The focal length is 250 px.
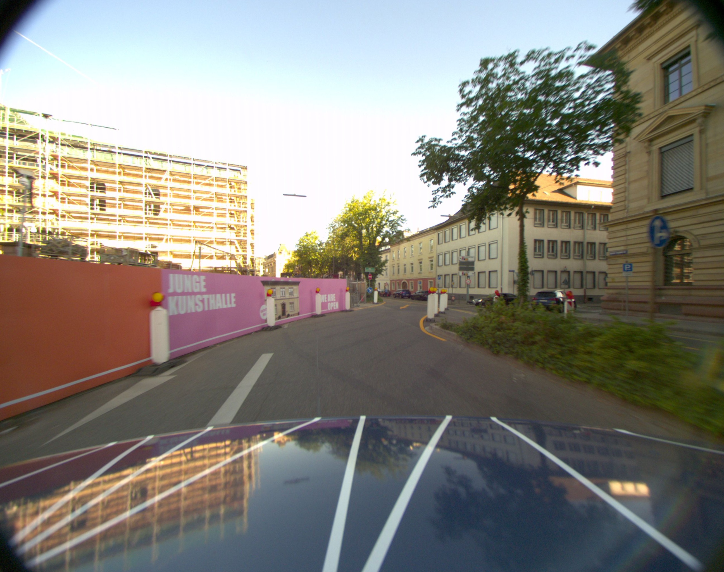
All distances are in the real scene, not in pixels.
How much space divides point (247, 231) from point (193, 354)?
121 feet

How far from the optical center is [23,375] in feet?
10.6

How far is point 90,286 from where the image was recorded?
4.02 metres

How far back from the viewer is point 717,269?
11.4 metres

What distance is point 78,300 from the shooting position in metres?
3.84

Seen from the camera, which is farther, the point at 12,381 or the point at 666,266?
the point at 666,266

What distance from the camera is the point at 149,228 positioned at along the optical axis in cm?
3245

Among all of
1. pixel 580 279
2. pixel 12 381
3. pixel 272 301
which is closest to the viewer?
pixel 12 381

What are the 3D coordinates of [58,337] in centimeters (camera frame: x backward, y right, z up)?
(-355, -427, -68)

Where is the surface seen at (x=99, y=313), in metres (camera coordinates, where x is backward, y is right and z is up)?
(-4.11, -4.27, -0.40)

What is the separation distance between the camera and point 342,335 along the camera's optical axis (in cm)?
861

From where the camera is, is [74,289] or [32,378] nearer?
[32,378]

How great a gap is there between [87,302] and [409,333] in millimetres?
7804

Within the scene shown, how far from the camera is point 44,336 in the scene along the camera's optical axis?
3413mm

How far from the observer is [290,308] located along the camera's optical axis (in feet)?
37.2

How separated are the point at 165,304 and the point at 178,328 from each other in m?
0.65

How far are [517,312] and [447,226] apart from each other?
111 ft

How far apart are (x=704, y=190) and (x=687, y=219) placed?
4.41 feet

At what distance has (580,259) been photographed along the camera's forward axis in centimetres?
2955

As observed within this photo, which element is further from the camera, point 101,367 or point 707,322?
point 707,322

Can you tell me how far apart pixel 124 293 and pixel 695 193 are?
2199cm

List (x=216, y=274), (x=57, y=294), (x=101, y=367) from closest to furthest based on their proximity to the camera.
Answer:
(x=57, y=294) < (x=101, y=367) < (x=216, y=274)

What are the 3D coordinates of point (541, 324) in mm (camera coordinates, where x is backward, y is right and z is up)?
(-5418, 3790, -756)
